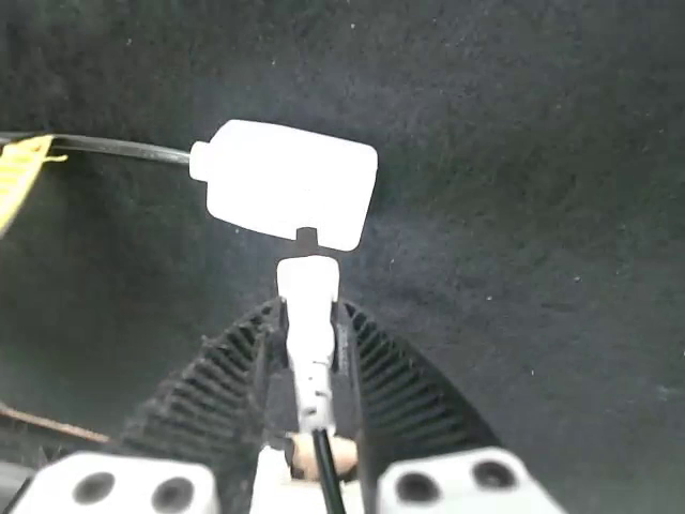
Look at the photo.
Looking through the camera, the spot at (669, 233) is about 16.2 centimetres away.
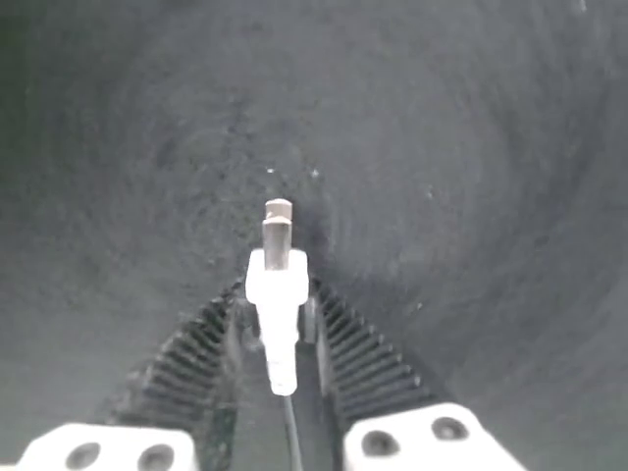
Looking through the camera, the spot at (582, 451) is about 14.9 centimetres away.
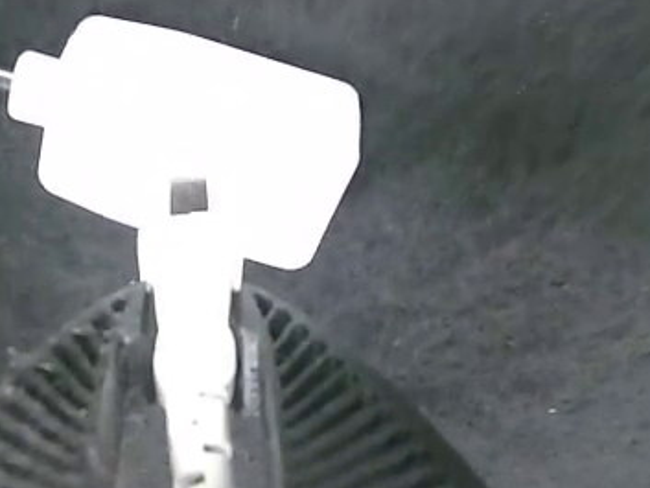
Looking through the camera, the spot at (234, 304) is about 13.1 centimetres away.
